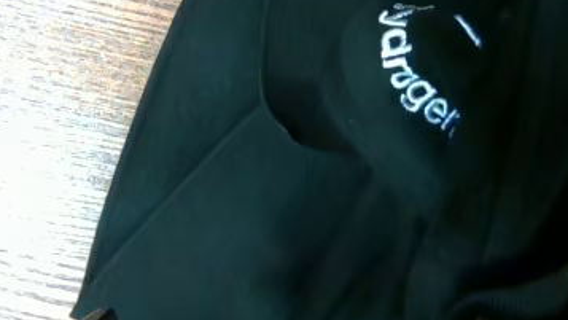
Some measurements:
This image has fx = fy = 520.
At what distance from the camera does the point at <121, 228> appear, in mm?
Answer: It's 152 millimeters away.
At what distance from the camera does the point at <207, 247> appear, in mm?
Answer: It's 151 millimeters away.
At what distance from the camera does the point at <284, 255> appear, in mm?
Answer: It's 153 millimeters away.
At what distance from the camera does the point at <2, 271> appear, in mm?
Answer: It's 194 millimeters away.
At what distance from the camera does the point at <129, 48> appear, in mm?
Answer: It's 162 millimeters away.
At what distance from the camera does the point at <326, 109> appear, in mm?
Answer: It's 143 millimeters away.
